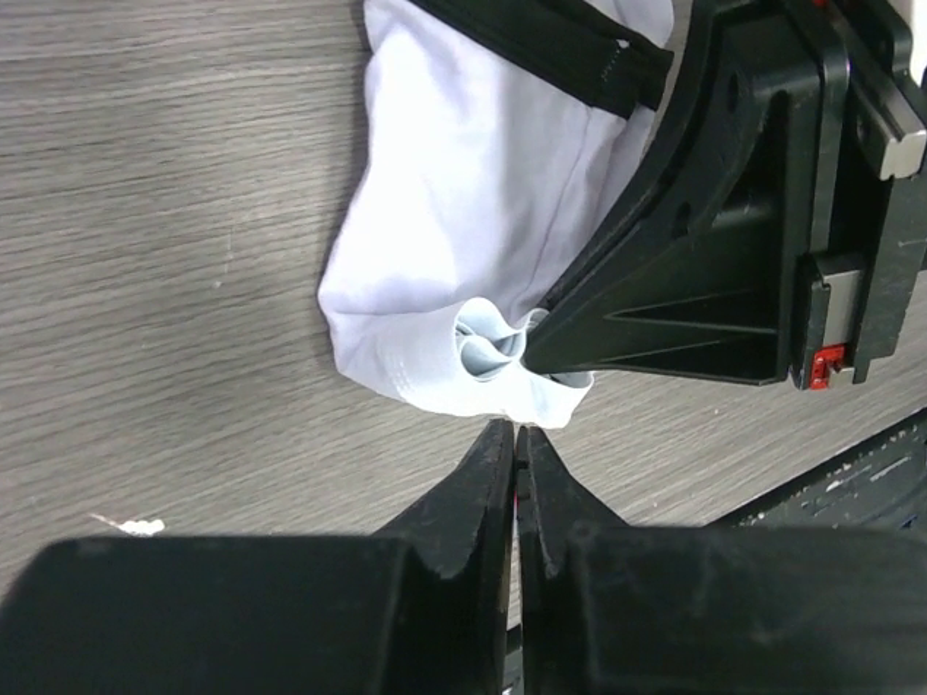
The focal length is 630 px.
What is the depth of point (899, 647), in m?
0.030
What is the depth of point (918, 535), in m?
0.409
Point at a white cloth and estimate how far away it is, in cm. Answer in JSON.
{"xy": [502, 164], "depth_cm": 20.7}
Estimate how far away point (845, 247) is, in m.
0.147
